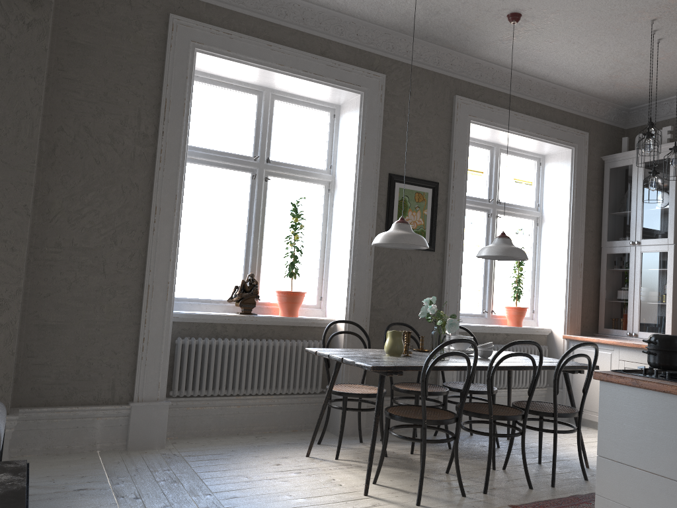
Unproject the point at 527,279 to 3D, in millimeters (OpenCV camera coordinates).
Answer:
(3100, 483, 11104)

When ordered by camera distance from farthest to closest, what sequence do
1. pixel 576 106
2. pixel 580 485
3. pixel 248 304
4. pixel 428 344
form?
pixel 576 106 > pixel 428 344 > pixel 248 304 > pixel 580 485

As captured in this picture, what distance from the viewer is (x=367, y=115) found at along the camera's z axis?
15.9 feet

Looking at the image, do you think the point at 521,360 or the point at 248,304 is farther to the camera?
the point at 248,304

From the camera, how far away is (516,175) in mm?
11030

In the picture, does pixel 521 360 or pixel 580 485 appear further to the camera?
pixel 521 360

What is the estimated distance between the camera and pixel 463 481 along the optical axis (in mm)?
3677

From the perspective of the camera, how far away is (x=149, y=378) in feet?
12.9

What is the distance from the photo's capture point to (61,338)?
371cm

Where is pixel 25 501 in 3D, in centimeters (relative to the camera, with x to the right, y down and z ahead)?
(-123, 89, 212)

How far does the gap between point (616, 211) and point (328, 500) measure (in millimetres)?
4390

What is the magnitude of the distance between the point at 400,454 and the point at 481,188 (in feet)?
23.5

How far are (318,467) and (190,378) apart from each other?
3.82 feet

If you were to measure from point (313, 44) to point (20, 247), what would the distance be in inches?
102

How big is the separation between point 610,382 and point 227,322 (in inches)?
112

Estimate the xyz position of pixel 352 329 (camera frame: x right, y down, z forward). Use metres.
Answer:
(-0.09, 0.60, 4.70)

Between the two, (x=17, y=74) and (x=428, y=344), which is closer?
(x=17, y=74)

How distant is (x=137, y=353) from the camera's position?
3912 millimetres

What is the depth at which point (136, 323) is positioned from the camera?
393 centimetres

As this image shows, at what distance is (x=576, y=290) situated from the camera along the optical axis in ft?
19.7

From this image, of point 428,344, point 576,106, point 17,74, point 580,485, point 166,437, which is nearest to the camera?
point 17,74

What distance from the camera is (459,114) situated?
209 inches

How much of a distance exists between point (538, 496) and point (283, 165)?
3119 millimetres
